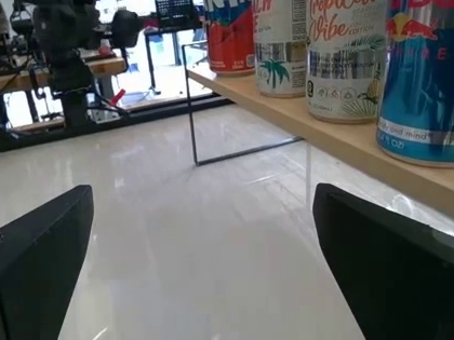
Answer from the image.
The cans located at column 341, row 27 closer than 0.1 m to the fingertips? Reply YES or NO.
NO.

